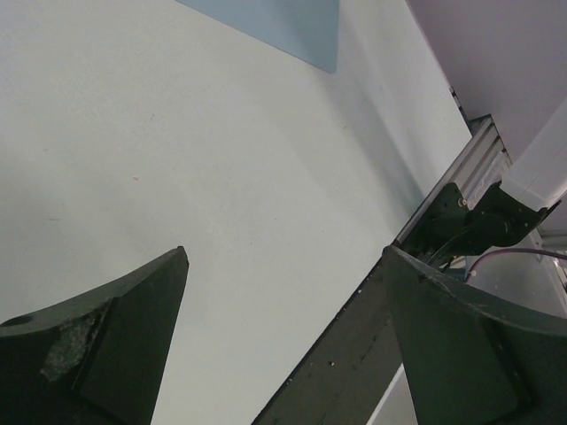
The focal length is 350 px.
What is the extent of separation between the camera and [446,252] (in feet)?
1.554

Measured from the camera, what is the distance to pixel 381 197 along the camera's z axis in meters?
0.465

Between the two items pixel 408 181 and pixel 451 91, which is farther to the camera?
pixel 451 91

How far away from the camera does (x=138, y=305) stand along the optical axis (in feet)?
0.322

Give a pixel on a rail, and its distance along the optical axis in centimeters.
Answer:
[354, 354], 40.2 centimeters

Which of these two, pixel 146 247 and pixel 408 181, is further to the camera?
pixel 408 181

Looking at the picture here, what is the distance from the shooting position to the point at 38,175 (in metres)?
0.252

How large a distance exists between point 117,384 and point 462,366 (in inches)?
3.44

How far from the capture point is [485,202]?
1.346 ft

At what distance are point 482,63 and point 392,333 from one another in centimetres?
51.0

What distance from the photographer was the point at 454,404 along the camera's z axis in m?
0.086

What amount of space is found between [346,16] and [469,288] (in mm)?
484

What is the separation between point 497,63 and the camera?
60.0 cm

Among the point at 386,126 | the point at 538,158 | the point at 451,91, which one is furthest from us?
the point at 451,91

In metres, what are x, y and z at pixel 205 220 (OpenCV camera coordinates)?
(-0.087, 0.008, 0.322)

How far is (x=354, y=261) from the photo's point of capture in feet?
1.393

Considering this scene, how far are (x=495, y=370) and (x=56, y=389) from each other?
8.7 cm

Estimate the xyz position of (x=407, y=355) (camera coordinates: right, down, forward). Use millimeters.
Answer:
(39, 51, 119)
